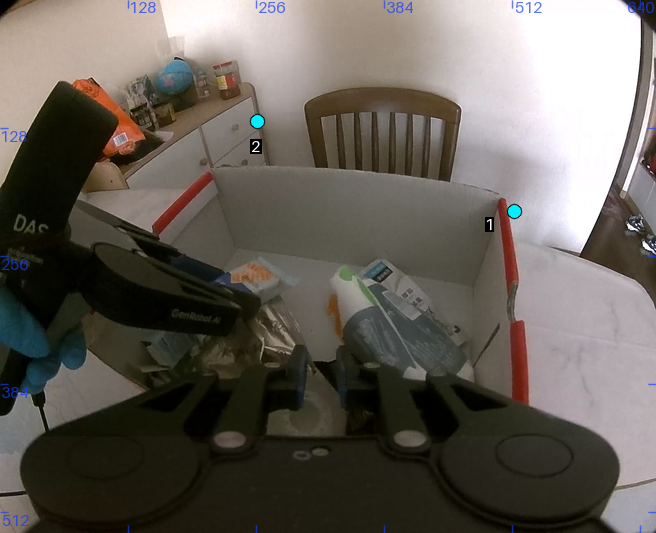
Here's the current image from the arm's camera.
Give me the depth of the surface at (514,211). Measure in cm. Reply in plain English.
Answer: The surface at (514,211) sits about 91.0 cm away.
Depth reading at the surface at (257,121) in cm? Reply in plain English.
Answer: 99.3 cm from the camera.
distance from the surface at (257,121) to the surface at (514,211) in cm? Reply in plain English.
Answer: I get 98.5 cm.
